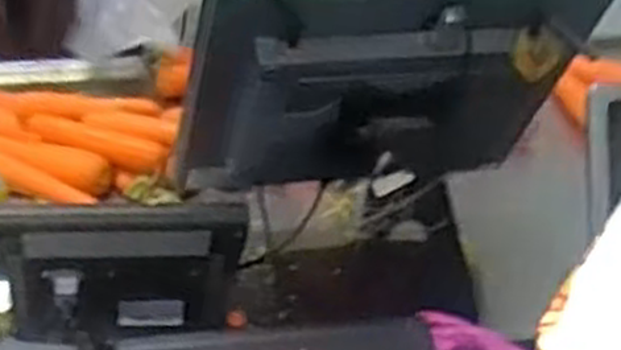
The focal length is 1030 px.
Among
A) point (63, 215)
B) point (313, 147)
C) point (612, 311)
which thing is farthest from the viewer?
point (313, 147)

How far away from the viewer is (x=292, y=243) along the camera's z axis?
1200 mm

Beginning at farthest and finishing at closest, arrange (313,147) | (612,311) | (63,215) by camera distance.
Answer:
(313,147) > (63,215) > (612,311)

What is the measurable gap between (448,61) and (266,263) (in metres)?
0.312

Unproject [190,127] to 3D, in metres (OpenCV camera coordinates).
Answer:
(-0.123, -0.049, 1.057)

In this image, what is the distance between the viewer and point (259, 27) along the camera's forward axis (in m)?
0.944

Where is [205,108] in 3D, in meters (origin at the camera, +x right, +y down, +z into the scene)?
(-0.105, -0.066, 1.029)

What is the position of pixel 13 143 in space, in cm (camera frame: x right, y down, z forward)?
(-38.7, -4.3, 131.4)

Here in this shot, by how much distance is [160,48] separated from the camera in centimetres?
150.7

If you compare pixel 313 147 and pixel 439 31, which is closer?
pixel 439 31

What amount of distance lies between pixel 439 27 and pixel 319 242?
0.374 m

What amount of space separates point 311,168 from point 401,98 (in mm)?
156

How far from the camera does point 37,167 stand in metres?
1.285

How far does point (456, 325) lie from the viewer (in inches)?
38.86

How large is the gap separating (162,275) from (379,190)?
0.230 m

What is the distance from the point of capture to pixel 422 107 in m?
1.047

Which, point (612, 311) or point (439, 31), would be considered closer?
point (612, 311)

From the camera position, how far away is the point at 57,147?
4.269ft

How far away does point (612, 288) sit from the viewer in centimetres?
57.1

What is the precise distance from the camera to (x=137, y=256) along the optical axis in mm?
936

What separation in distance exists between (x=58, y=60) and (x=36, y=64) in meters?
0.049

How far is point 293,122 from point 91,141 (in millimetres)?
368

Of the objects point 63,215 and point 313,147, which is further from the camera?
point 313,147
